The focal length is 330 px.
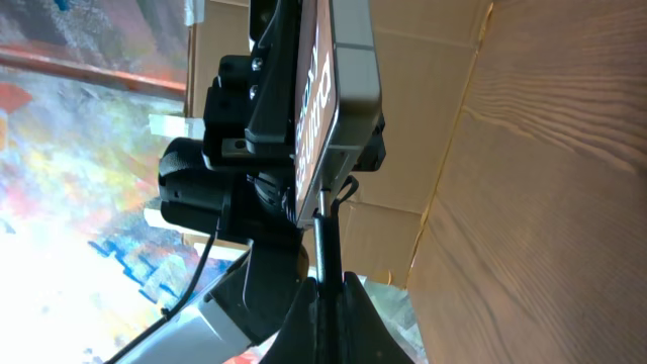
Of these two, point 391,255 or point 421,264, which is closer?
point 421,264

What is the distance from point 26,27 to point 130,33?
0.795 feet

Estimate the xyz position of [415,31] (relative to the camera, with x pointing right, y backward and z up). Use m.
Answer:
(0.190, -0.656, 0.298)

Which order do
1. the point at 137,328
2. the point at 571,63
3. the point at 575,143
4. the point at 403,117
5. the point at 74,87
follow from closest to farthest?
1. the point at 575,143
2. the point at 571,63
3. the point at 403,117
4. the point at 74,87
5. the point at 137,328

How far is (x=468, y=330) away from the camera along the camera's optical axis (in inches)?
19.42

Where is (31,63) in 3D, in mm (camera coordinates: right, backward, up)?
(-687, -774, 279)

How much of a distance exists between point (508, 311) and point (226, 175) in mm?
379

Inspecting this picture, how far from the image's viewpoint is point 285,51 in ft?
0.454

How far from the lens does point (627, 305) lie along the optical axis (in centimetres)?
25.7

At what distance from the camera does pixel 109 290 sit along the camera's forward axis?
0.963 meters

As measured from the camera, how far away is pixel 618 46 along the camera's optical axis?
31.3 cm

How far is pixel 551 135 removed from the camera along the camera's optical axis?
1.262ft

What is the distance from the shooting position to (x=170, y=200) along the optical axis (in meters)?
0.251

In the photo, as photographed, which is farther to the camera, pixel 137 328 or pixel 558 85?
pixel 137 328

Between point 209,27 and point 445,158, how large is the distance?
23.18 inches

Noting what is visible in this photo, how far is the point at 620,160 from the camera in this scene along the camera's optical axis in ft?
0.938

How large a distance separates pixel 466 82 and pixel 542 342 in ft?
1.668
